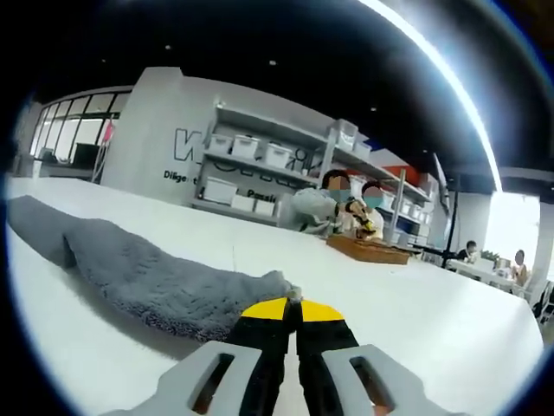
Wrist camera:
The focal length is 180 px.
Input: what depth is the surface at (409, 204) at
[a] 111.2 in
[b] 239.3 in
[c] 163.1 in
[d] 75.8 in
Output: [a]
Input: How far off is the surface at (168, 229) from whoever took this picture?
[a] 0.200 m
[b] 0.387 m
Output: [b]
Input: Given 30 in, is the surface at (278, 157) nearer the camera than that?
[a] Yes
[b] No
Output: [b]
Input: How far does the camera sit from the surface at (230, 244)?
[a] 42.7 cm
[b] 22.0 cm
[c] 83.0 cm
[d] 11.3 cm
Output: [a]
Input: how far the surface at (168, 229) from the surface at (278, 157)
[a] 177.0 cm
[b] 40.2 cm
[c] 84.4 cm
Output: [a]
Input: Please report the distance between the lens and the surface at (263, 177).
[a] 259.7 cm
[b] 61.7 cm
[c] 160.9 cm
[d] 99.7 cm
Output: [a]
